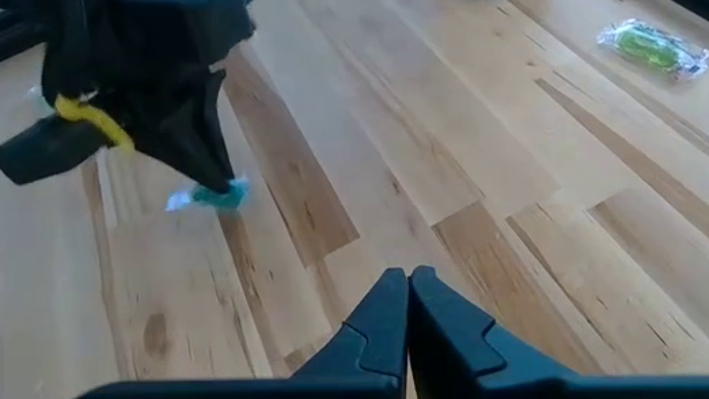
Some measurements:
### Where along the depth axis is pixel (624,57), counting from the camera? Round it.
about 34 cm

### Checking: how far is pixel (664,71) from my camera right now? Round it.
about 32 cm

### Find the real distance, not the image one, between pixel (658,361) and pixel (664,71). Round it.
about 22 cm

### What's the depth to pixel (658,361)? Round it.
about 22 cm

